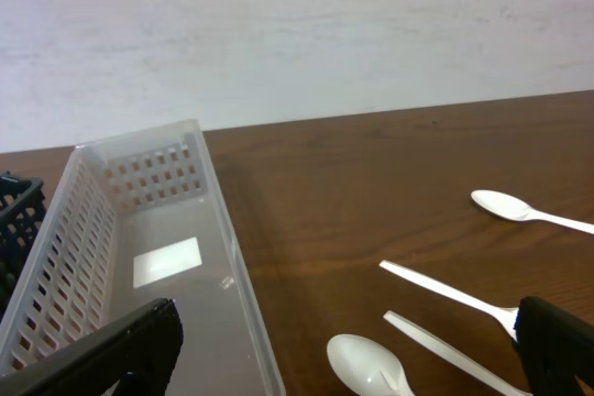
the spoon at (367, 367) left/right of gripper	right
the white basket at (138, 204) left-right relation to gripper	left
the spoon at (367, 367) ahead of fingertips along the tool axis	10.0 centimeters
